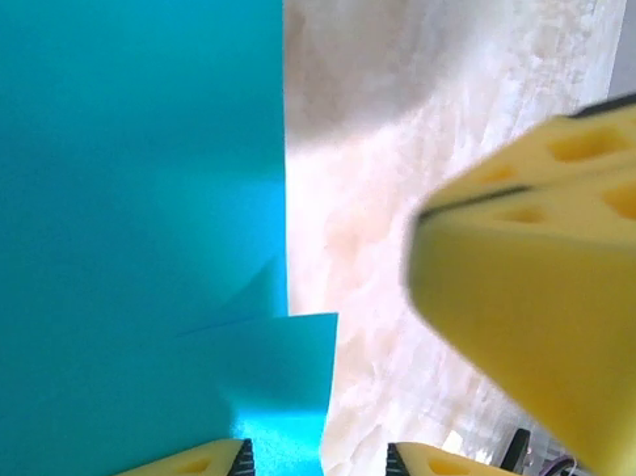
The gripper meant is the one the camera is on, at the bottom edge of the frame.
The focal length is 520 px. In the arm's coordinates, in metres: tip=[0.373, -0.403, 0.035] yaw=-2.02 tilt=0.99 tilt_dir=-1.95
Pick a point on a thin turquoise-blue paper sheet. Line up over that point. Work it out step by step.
Thin turquoise-blue paper sheet: pixel (97, 325)
Where the gripper would land: (272, 442)
Offset right in the image ~ -0.027 m
Offset up in the image ~ 0.036 m
Image right, in the arm's axes = (cos(yaw), sin(yaw)) = (cos(-2.02), sin(-2.02)) = (-0.434, -0.901)
Image up, in the arm's axes = (-sin(yaw), cos(yaw)) = (0.901, -0.434)
Move = offset right * image right + offset up * image up = -0.027 * (-0.434, -0.901) + 0.036 * (0.901, -0.434) = (0.044, 0.009) m
New position = tip + move = (0.373, -0.403) + (0.044, 0.009) = (0.417, -0.394) m
Length of the move = sqrt(0.044**2 + 0.009**2) = 0.045 m
Already lined up (within 0.02 m)? 0.045 >= 0.02, so no
